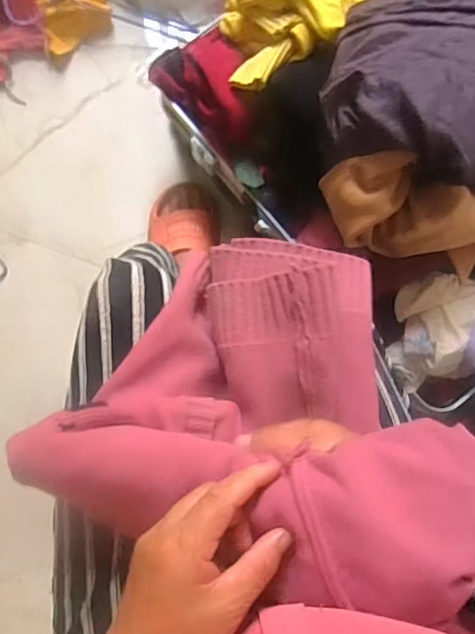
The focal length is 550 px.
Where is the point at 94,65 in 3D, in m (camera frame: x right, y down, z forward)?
(-0.231, -0.404, 0.961)

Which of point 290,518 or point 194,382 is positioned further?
point 194,382

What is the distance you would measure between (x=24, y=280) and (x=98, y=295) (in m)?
0.528

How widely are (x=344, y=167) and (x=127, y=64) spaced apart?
0.515 meters

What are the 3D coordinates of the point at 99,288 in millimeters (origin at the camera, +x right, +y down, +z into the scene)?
(-108, -21, 446)

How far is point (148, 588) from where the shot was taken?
0.899 feet

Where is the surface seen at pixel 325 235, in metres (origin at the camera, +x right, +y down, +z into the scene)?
(0.124, -0.111, 0.774)

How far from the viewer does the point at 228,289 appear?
1.405ft

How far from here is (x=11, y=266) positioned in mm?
914

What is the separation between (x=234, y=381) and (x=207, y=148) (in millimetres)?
453

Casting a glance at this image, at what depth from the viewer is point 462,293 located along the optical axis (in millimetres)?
687

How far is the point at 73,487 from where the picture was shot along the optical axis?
0.328 meters

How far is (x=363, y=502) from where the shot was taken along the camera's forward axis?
0.963ft

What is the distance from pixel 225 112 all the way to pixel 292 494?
0.551 m

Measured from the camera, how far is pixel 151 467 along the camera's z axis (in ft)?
1.074

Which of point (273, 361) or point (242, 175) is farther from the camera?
point (242, 175)

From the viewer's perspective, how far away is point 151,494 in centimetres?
32.2

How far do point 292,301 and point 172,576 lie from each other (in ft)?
0.681

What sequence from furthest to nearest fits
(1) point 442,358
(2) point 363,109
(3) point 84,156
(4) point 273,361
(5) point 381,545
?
(3) point 84,156
(1) point 442,358
(2) point 363,109
(4) point 273,361
(5) point 381,545

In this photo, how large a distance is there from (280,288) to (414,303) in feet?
1.144

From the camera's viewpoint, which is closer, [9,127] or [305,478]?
[305,478]

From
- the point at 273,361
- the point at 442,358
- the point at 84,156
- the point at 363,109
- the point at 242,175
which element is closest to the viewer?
the point at 273,361

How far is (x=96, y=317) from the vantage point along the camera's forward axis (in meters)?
0.439
